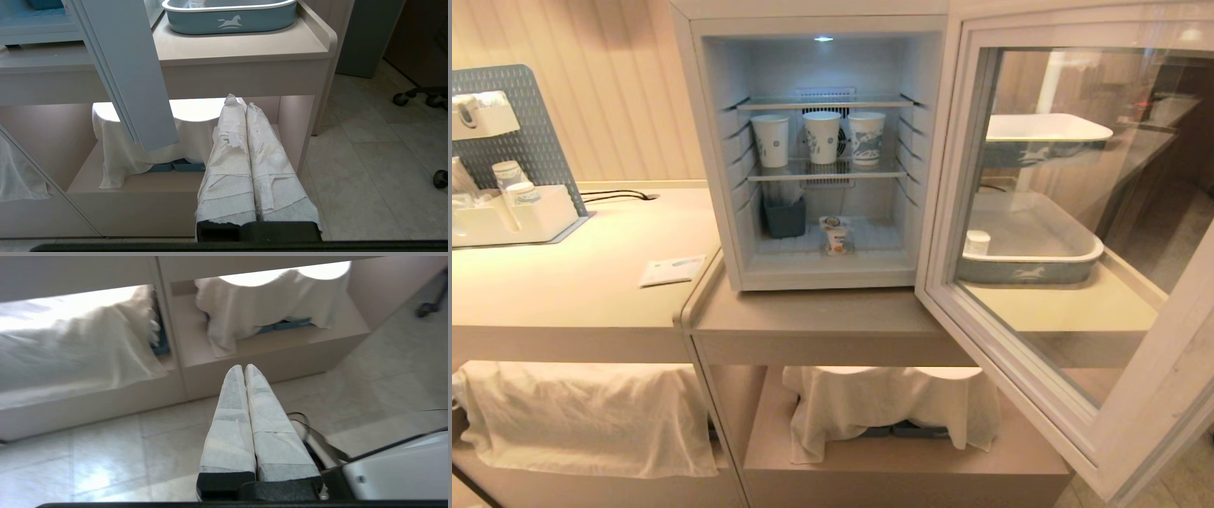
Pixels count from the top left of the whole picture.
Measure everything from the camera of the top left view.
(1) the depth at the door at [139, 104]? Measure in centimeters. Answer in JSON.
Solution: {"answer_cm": 20.8}
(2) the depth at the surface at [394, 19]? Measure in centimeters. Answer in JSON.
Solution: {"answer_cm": 164.7}
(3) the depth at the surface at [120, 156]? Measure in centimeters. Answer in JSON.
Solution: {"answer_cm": 79.4}
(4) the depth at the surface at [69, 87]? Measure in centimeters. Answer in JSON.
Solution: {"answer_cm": 51.5}
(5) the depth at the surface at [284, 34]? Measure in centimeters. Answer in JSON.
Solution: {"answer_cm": 52.4}
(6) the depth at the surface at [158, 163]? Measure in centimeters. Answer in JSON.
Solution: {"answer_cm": 82.2}
